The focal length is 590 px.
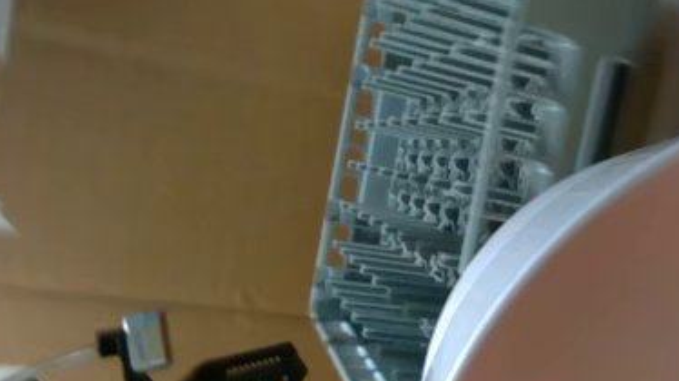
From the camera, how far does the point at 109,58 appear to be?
961mm

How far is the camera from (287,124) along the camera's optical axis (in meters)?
0.999

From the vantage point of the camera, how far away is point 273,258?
3.324 ft

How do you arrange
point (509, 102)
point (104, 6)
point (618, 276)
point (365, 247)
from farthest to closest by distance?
point (104, 6)
point (365, 247)
point (509, 102)
point (618, 276)

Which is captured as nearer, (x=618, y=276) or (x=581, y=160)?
(x=618, y=276)

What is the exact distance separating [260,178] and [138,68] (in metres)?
0.249

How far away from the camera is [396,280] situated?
2.397ft

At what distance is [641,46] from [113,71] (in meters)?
0.811

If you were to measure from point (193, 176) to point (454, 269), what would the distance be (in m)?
0.538

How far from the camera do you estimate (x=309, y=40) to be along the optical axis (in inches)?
39.18

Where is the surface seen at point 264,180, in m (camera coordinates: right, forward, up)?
(-0.121, 1.001, 0.015)

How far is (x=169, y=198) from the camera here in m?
0.987

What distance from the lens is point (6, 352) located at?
978 mm

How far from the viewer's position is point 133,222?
98.4 centimetres

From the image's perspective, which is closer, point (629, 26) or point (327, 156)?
point (629, 26)

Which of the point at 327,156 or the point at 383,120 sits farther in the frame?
the point at 327,156

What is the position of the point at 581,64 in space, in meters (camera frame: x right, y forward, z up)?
(0.152, 0.358, 0.079)

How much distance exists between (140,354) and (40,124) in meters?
0.653

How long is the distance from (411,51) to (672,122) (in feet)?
1.329

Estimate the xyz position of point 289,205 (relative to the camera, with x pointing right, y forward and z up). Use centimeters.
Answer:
(-8.1, 100.9, -2.7)

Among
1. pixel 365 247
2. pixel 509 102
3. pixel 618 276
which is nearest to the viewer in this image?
pixel 618 276

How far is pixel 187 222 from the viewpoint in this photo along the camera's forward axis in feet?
3.259

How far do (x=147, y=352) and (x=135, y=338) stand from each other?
0.53 inches
